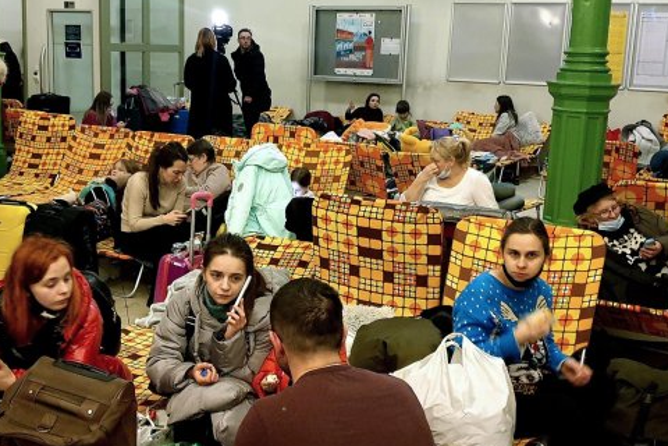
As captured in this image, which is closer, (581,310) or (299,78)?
(581,310)

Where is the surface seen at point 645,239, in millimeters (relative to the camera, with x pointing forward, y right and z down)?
(4823, 1687, 86)

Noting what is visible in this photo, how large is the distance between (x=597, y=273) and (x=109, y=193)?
3601 mm

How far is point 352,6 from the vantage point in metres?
12.5

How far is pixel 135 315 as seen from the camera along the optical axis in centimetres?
540

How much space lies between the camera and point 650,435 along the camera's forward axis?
11.2ft

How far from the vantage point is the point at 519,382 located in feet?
10.7

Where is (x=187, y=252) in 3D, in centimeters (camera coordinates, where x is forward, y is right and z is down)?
(523, -88, 18)

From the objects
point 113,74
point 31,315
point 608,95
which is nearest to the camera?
point 31,315

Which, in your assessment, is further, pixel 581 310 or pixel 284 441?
pixel 581 310

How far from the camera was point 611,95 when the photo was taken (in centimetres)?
486

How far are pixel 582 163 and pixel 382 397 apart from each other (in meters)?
3.46

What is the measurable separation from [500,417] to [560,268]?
42.4 inches

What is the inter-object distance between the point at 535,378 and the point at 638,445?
525mm

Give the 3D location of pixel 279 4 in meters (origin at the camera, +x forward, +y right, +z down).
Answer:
(13.34, -0.84, -3.34)

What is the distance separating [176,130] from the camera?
11.5 m

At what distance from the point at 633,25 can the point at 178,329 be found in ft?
30.5

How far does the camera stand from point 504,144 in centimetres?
1046

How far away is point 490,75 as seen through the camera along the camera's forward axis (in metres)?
11.9

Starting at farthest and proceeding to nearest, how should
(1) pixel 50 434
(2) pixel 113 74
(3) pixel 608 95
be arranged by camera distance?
(2) pixel 113 74 > (3) pixel 608 95 > (1) pixel 50 434

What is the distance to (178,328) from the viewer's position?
3248mm

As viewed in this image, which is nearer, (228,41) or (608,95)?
(608,95)

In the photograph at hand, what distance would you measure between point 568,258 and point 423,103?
8810mm
